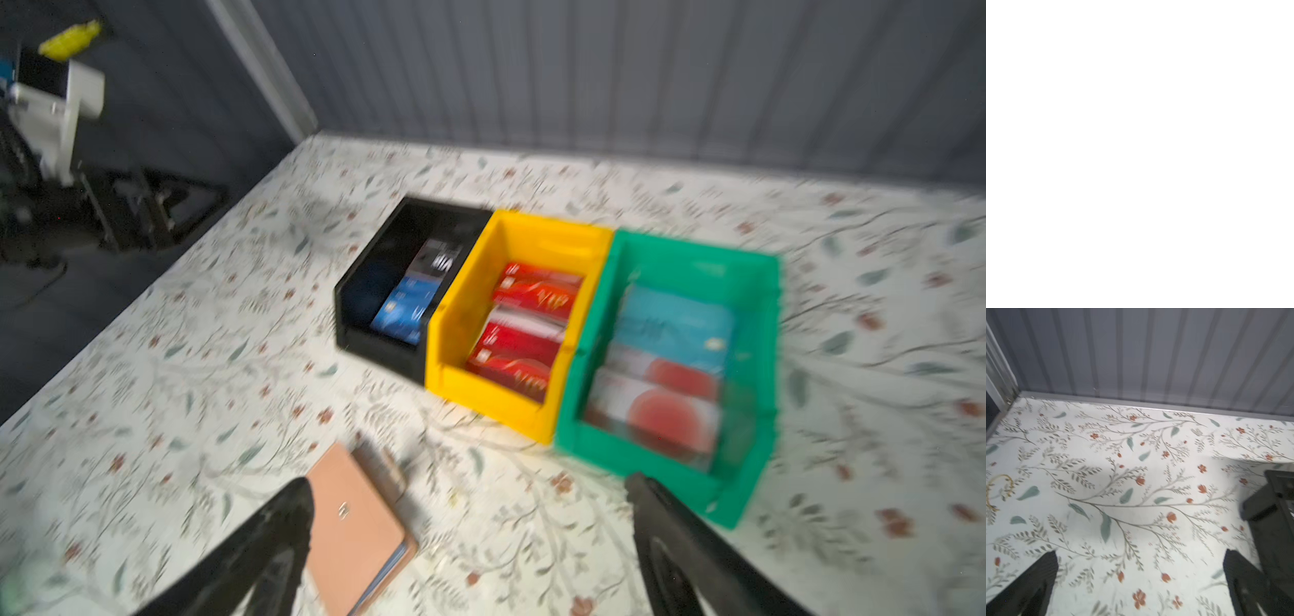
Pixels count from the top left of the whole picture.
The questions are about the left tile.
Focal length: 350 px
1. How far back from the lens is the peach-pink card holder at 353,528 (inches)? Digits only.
11.0
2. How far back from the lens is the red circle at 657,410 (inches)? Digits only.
10.8
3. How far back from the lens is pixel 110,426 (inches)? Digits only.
16.2
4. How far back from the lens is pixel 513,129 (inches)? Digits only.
21.6
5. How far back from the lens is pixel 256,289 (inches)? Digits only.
19.3
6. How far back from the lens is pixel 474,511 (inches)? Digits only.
11.0
